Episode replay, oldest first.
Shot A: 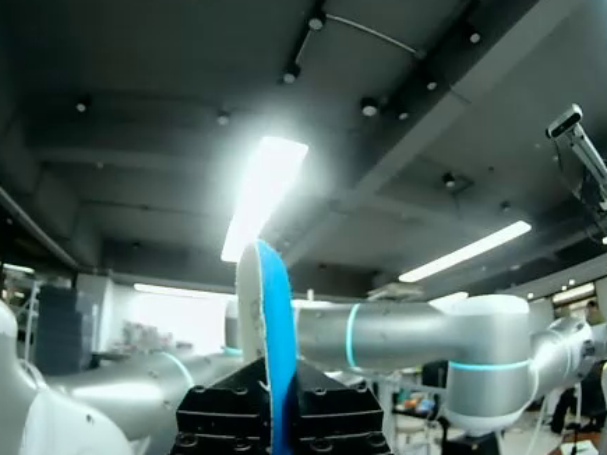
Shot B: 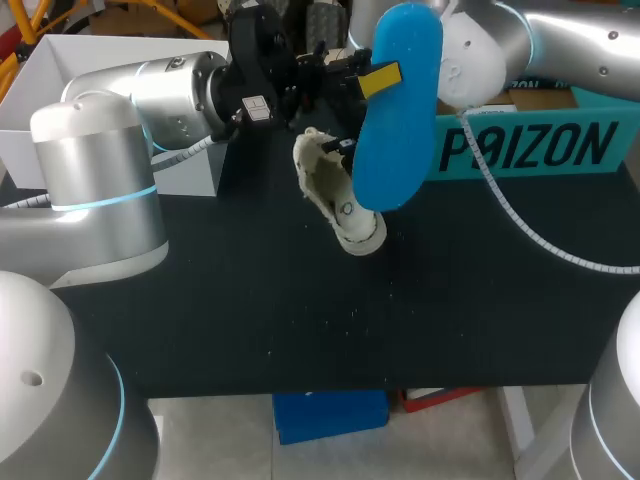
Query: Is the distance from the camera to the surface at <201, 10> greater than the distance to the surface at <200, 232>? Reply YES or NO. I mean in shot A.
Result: NO
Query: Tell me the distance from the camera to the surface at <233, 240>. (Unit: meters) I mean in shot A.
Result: 3.20 metres
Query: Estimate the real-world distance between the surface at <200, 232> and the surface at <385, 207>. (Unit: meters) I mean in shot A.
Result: 3.19 metres
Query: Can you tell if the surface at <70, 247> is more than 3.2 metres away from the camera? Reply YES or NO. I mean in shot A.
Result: YES
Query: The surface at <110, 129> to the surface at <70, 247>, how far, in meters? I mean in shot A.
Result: 2.99 metres
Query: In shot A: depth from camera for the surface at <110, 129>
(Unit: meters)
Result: 2.51 metres
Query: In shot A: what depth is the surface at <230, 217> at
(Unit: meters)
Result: 4.44 metres
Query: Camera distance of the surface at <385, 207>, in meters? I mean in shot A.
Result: 3.46 metres
